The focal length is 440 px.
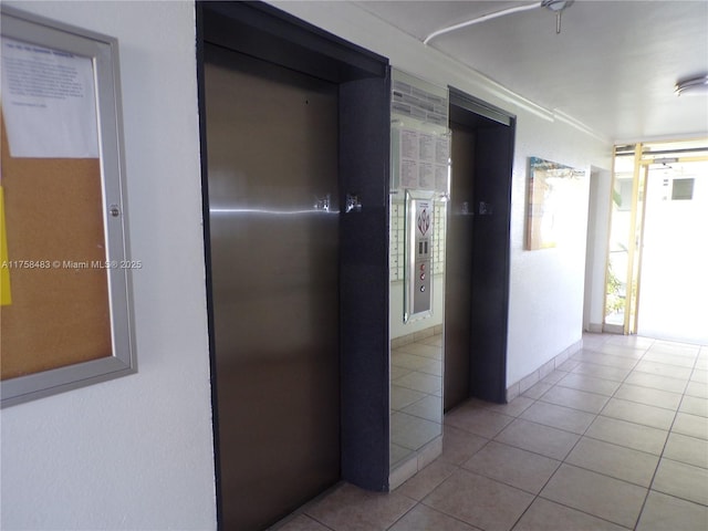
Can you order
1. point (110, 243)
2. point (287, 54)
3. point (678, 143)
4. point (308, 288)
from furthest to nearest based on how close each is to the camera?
point (678, 143) > point (308, 288) > point (287, 54) > point (110, 243)

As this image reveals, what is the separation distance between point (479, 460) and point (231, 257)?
1914 millimetres

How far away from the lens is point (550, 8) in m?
1.85

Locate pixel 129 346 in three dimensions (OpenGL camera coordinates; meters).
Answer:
(-0.61, -0.22, -1.20)

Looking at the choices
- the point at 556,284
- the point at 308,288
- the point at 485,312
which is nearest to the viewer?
the point at 308,288

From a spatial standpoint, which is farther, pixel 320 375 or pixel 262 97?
pixel 320 375

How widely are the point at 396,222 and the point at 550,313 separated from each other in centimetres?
259

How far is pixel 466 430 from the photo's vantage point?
3012 mm

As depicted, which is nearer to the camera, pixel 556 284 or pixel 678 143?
pixel 556 284

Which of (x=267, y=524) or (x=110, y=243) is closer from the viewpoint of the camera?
(x=110, y=243)

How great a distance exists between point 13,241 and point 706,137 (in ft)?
20.3

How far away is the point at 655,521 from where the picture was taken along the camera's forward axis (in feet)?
6.87

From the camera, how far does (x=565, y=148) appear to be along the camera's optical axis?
4148 millimetres

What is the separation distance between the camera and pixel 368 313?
2221 mm

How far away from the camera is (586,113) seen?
395 centimetres

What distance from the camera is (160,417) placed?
132 centimetres

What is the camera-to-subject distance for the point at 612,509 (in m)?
2.18

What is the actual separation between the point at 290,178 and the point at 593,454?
2443mm

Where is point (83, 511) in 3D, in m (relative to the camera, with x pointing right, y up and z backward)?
(-0.71, -0.65, -1.17)

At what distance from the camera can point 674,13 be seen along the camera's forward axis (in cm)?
196

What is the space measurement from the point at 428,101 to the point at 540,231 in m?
1.83

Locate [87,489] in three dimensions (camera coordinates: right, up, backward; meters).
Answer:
(-0.71, -0.59, -1.17)

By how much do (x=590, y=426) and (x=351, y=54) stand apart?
9.43 ft
